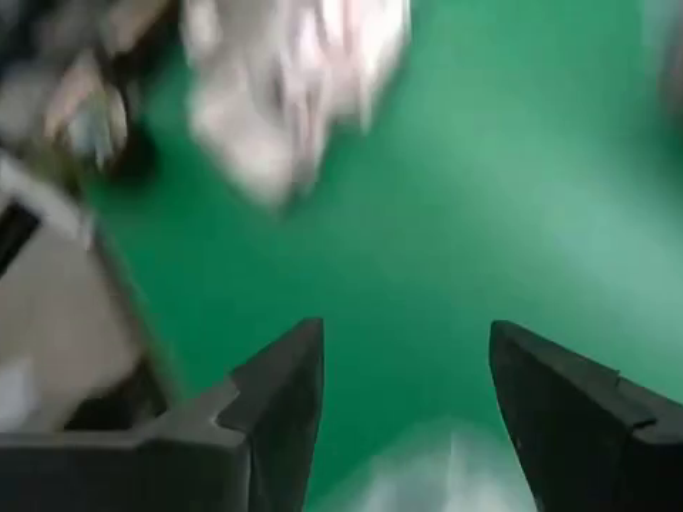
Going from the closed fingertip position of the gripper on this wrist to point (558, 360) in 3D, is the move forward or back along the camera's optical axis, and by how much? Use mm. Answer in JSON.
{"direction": "back", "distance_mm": 28}

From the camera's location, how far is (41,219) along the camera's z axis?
718 mm

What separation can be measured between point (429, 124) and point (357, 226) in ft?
0.356

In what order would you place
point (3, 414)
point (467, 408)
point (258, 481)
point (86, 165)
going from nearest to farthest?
point (258, 481), point (467, 408), point (86, 165), point (3, 414)

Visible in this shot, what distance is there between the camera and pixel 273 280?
0.445 meters

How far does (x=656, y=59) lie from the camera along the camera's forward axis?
1.045ft

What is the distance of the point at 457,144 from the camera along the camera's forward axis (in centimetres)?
38.3

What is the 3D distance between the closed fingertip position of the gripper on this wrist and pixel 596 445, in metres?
0.050

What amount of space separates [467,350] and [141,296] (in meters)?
0.379

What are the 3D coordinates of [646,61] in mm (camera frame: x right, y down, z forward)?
(219, -140, 321)

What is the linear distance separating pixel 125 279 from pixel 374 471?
0.379 metres

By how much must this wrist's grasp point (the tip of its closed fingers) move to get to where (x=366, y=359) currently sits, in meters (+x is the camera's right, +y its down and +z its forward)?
(0.004, 0.064, 0.266)

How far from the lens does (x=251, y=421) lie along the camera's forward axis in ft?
0.202

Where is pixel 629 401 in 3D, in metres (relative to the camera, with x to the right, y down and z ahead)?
(0.042, 0.021, 0.065)

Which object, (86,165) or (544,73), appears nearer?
(544,73)

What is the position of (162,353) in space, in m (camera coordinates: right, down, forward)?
(-0.186, 0.102, 0.495)

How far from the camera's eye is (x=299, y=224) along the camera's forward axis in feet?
1.469

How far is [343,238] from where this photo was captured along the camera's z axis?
1.366 ft

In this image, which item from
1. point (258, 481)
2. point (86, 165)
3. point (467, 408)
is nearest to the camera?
point (258, 481)

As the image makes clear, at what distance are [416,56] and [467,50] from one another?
49mm

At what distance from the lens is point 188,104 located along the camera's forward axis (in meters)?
0.595

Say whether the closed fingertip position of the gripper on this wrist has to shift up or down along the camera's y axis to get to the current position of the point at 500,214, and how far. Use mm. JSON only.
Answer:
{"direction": "up", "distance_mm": 51}

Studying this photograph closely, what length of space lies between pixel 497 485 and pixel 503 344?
10.00 inches

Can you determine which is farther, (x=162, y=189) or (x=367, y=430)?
(x=162, y=189)

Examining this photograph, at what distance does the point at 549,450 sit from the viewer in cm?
7.6

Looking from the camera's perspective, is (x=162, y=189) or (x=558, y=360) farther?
(x=162, y=189)

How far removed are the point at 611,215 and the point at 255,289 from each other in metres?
0.310
